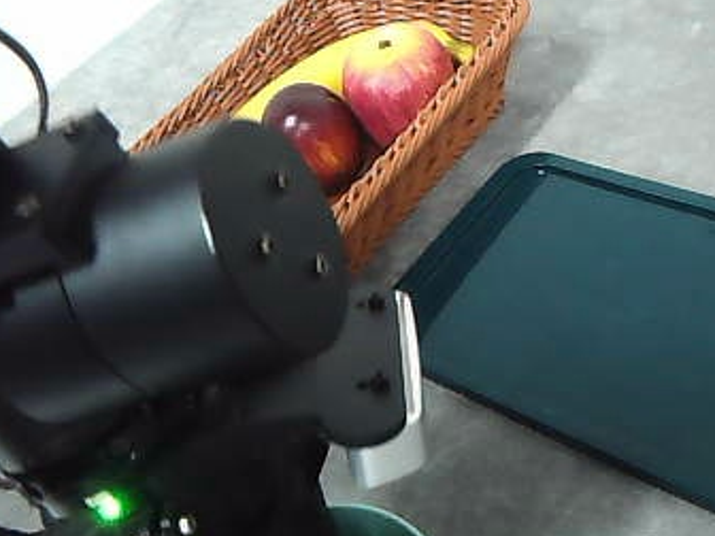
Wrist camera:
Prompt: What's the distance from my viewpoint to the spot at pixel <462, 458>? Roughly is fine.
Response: 18 inches

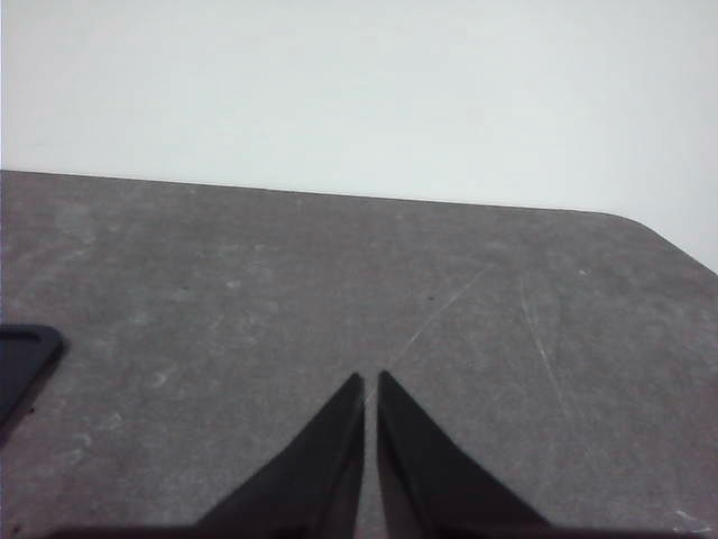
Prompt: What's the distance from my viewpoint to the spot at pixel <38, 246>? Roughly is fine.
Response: 20 inches

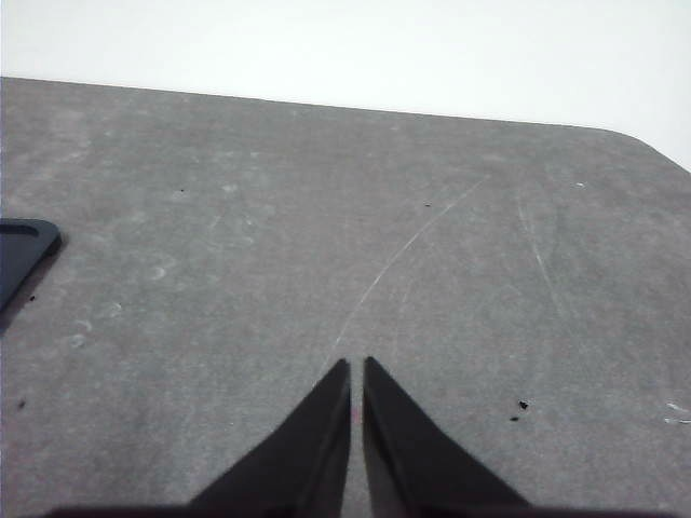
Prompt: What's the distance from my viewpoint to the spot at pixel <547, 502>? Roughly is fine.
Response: 9 inches

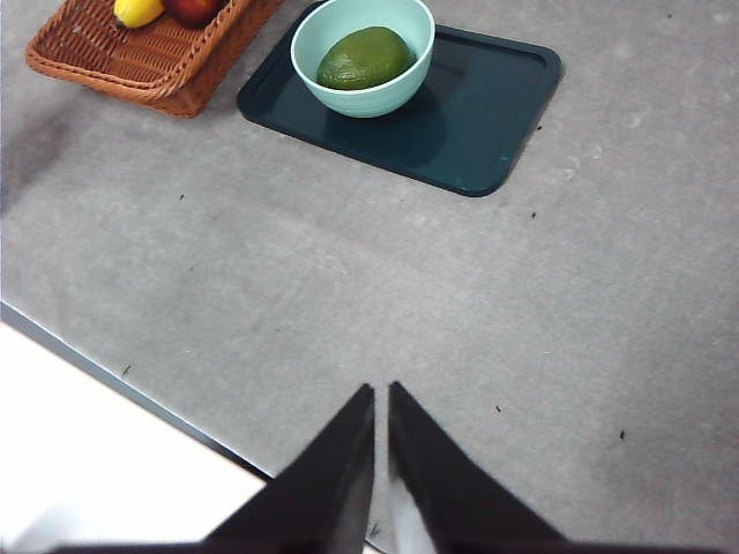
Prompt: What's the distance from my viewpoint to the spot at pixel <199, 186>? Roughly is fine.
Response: 18 inches

